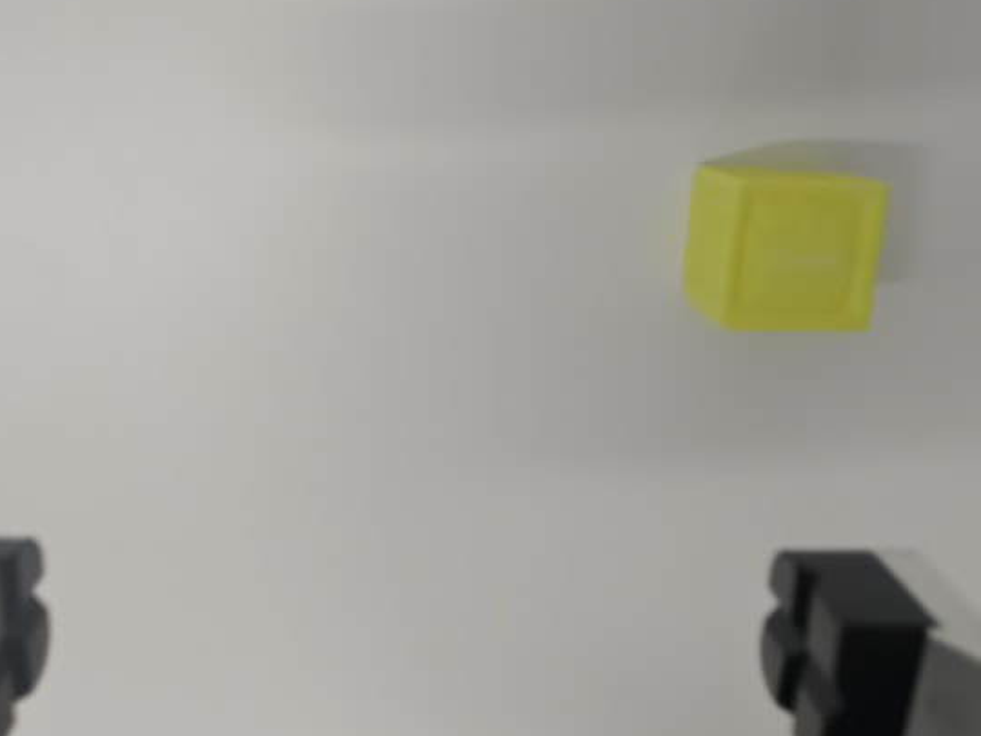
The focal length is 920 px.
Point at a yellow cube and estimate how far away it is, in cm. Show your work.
Pixel: (782, 244)
Edge pixels: (688, 244), (876, 258)
Size in the image = √((876 - 688)² + (258 - 244)²) = 189 px
Real size ≈ 6.8 cm
Depth = focal length × real size / size in the image = 920 × 6.8 / 189 = 33.1 cm
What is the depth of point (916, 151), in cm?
37.2
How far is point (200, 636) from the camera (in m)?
0.437
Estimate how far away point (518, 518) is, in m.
0.417
